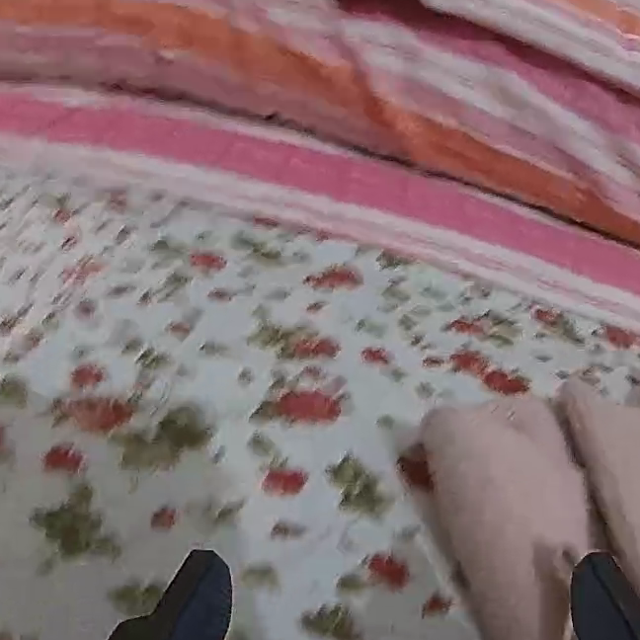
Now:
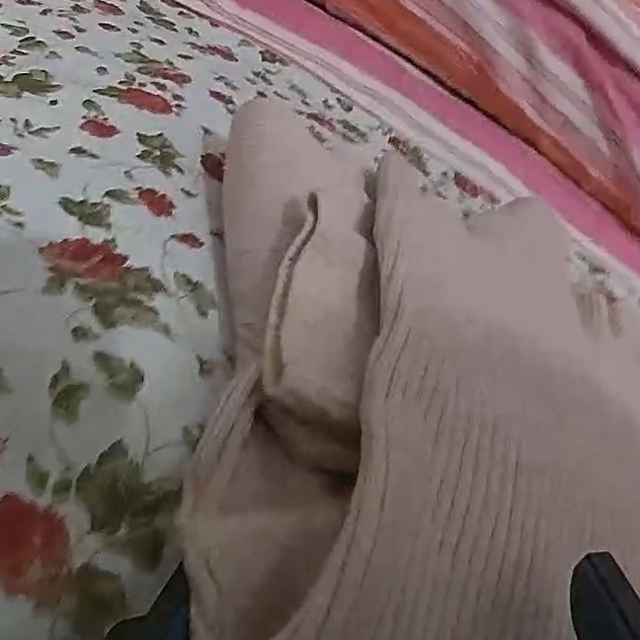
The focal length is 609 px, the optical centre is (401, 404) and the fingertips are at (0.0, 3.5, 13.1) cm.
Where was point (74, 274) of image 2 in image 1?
out of view
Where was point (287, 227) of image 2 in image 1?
[547, 586]
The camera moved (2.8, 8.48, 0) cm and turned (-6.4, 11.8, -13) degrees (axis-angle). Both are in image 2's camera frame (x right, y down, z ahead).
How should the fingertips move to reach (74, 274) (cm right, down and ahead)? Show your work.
In image 1: out of view, so can't triangulate
Depth by eye ≈ 13.0 cm
Right of the camera ≈ -7.9 cm
Down from the camera ≈ -3.2 cm
From the fingertips = (right, down, depth) - fingertips = (-7.9, -3.2, 13.0) - (0.0, 3.5, 13.1) = (-7.9, -6.7, -0.1) cm
Would the fingertips close on that exact spot? no
